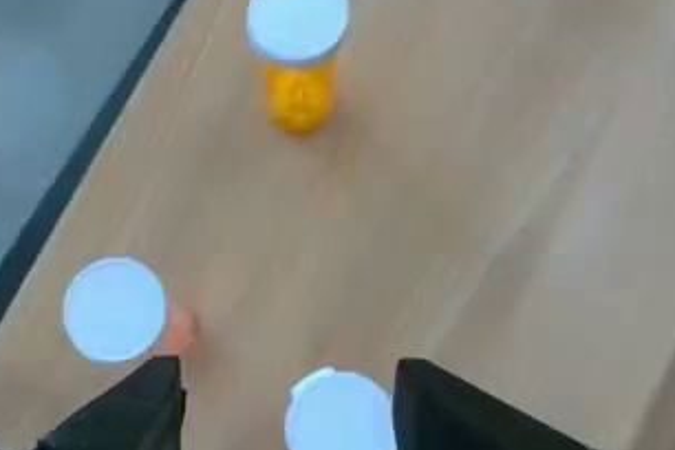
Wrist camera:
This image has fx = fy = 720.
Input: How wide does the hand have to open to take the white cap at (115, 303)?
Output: 2.5 cm
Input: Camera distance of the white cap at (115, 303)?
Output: 17.5 cm
